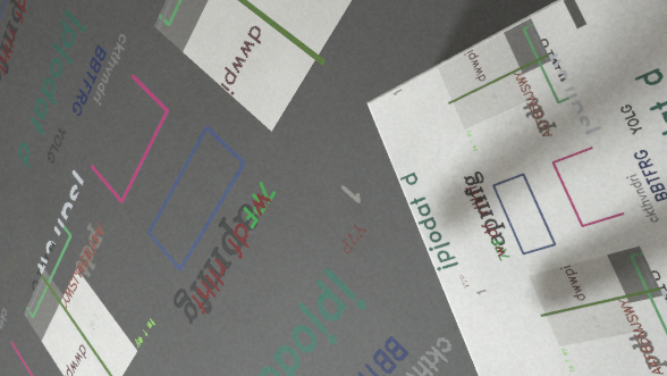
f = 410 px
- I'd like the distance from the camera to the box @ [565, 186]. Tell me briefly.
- Roughly 11.3 centimetres from the viewpoint.
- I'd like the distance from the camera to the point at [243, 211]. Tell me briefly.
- Roughly 23.0 centimetres from the viewpoint.
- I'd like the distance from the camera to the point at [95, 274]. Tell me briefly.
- Roughly 29.4 centimetres from the viewpoint.
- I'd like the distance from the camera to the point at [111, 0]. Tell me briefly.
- Roughly 26.8 centimetres from the viewpoint.
